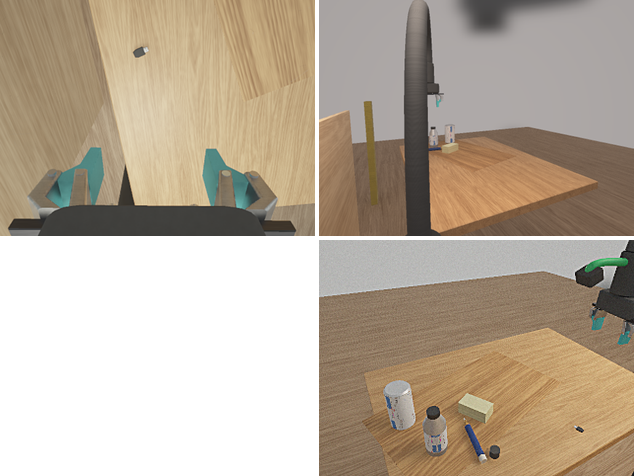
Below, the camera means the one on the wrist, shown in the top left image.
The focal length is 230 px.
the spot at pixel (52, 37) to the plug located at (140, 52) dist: 53 centimeters
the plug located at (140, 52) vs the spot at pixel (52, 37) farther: the spot at pixel (52, 37)
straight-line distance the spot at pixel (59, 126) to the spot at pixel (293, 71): 67 centimeters
